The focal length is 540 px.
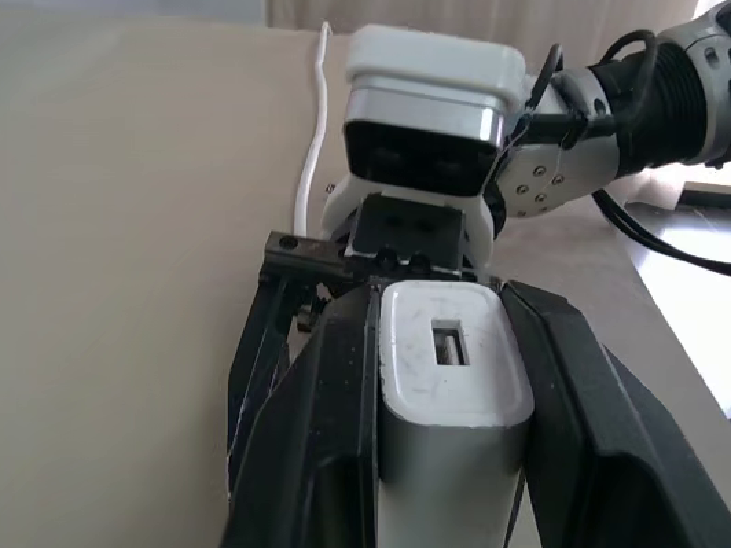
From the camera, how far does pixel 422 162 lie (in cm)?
15.0

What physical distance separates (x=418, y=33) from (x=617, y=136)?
145mm

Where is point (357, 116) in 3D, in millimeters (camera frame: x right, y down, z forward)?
(-2, -39, 133)

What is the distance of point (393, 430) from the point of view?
0.073m

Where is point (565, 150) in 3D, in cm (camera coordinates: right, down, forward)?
(8.9, -5.5, 23.6)

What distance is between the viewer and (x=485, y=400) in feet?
0.242

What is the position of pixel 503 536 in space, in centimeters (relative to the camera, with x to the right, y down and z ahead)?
(2.2, 4.3, 8.7)

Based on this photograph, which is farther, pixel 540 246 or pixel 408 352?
pixel 540 246

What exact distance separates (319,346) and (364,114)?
7.5 centimetres

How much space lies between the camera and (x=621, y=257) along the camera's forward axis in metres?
0.291

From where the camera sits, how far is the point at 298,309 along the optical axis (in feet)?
0.566

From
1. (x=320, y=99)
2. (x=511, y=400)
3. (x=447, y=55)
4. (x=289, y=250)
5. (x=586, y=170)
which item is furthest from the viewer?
(x=320, y=99)

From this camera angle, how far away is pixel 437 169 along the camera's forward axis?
152 millimetres

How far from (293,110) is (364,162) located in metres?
0.282

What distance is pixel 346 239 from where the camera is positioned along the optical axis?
0.187 metres

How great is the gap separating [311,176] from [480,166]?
199 millimetres

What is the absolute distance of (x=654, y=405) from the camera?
6.5 centimetres

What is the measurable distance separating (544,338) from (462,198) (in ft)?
0.328

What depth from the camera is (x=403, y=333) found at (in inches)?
3.32

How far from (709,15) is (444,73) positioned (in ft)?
0.637

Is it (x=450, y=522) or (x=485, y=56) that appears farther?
(x=485, y=56)

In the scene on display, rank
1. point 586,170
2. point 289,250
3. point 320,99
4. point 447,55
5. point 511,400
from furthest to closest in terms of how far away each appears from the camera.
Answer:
point 320,99 > point 586,170 > point 289,250 > point 447,55 > point 511,400

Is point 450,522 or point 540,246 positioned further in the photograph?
point 540,246
